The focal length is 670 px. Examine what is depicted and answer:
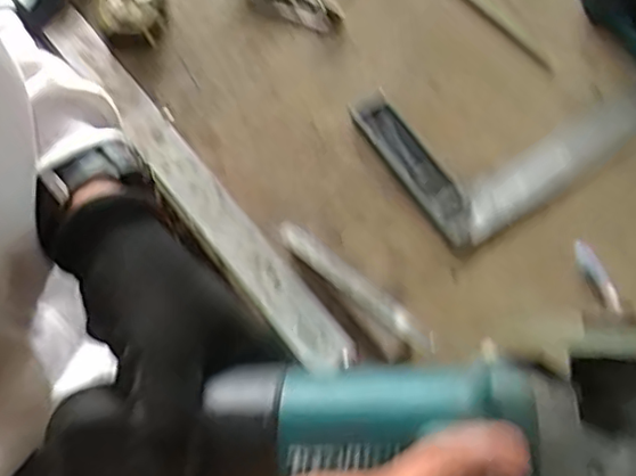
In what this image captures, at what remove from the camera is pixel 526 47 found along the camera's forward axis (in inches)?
30.08

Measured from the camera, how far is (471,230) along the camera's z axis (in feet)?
2.16

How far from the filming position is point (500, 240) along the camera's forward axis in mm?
670

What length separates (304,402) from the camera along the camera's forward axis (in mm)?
275

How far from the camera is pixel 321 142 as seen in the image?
711 millimetres

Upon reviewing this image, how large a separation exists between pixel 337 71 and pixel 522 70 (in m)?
0.20

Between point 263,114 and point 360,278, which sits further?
point 263,114

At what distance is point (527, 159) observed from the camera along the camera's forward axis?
0.68 meters

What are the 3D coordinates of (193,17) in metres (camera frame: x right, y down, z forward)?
(-0.146, -0.257, 0.776)

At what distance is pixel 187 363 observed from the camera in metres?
0.28

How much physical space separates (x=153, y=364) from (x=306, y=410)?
2.55 inches

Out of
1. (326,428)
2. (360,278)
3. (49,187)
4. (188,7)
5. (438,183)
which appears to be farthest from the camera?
(188,7)

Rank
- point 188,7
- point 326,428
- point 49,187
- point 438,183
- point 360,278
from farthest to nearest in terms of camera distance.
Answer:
point 188,7 → point 438,183 → point 360,278 → point 49,187 → point 326,428

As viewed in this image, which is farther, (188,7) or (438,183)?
(188,7)

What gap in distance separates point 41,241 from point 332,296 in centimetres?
35.7

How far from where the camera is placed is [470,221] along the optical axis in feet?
2.17

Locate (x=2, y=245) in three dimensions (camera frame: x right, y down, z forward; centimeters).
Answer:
(-14.4, 0.3, 30.4)

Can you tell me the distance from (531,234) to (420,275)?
12.2 centimetres

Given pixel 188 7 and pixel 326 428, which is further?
pixel 188 7

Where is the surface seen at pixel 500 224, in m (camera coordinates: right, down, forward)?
(0.188, -0.013, 0.683)

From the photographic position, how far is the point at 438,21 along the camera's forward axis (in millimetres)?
777

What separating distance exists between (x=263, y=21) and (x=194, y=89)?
0.12 m

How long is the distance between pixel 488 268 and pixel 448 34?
0.948ft
